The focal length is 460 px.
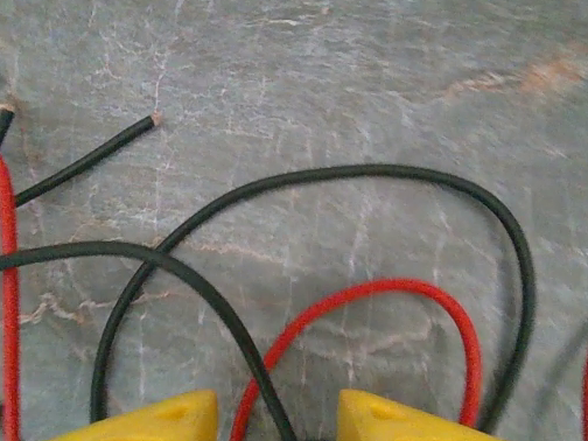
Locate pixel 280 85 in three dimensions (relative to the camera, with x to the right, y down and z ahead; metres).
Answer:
(-0.004, -0.038, 0.129)

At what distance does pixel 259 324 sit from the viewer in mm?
120

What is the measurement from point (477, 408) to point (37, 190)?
13.1 centimetres

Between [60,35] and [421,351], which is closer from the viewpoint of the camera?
[421,351]

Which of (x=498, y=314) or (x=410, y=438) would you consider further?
(x=498, y=314)

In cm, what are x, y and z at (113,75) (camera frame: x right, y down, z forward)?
(-5.3, -4.3, 13.4)

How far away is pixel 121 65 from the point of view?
5.29 inches

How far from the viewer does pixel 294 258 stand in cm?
12.2

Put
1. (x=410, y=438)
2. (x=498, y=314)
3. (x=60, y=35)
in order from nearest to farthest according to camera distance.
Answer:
(x=410, y=438)
(x=498, y=314)
(x=60, y=35)

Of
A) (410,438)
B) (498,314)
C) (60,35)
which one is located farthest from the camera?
(60,35)

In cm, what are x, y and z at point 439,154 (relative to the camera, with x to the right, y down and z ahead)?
(3.8, -1.7, 12.3)

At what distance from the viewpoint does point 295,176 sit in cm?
12.3

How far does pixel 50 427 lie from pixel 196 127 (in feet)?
0.31

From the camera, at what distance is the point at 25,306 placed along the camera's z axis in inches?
4.98

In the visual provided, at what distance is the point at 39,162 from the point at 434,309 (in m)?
0.12

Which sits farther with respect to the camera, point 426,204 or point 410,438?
point 426,204

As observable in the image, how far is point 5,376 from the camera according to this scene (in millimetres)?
109

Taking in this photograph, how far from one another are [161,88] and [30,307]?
73mm

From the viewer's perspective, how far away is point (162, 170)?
0.13 metres

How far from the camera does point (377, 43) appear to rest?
128 mm

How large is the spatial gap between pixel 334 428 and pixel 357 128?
3.12 inches

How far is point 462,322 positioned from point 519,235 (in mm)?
26

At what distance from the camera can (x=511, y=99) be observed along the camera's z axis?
123 millimetres
